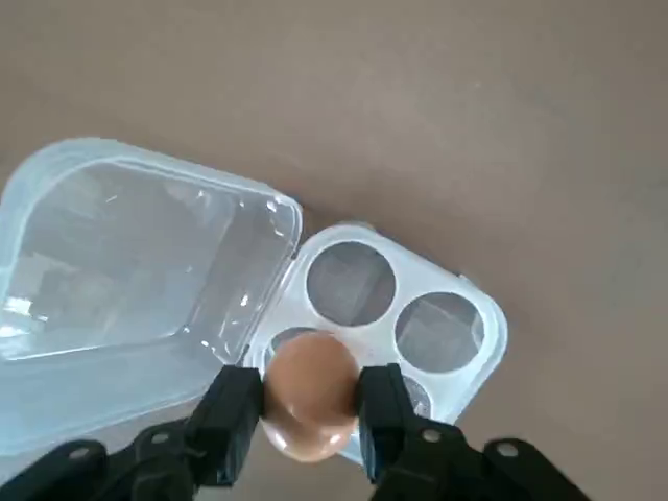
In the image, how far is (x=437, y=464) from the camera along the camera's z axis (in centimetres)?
8.9

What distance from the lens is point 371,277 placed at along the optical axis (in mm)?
197

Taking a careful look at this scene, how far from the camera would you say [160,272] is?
166mm

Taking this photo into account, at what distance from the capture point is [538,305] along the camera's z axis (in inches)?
8.27

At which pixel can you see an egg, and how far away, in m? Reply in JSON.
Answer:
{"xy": [308, 404], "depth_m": 0.129}

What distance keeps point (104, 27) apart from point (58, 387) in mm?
170

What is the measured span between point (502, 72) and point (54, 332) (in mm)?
212

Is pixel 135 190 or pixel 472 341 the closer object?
pixel 135 190

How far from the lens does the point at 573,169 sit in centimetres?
19.4

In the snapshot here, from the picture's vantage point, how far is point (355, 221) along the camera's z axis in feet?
0.682

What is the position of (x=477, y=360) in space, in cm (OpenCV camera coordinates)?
(6.5, 4.9, 18.6)

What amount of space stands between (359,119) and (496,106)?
6.5cm

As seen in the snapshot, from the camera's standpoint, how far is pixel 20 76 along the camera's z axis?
20.7 cm

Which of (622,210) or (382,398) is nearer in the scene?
(382,398)

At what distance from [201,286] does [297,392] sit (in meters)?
0.079

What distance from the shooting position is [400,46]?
189 mm

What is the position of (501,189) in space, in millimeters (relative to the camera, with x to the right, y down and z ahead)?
(81, -32, 199)

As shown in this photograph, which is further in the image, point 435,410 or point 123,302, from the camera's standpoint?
point 435,410
